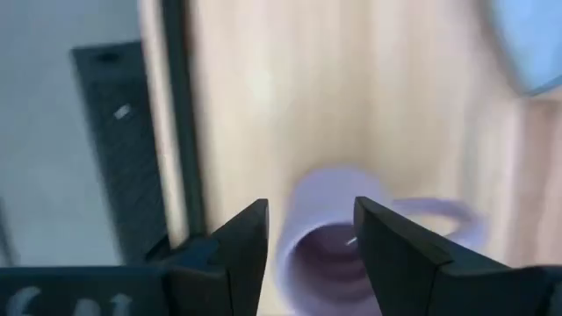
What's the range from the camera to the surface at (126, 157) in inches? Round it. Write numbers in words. Twenty-four inches.
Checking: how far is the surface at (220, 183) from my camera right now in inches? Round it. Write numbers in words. Eleven inches.
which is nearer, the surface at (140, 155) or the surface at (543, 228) The surface at (543, 228).
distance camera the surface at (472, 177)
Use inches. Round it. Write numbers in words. Eleven inches.
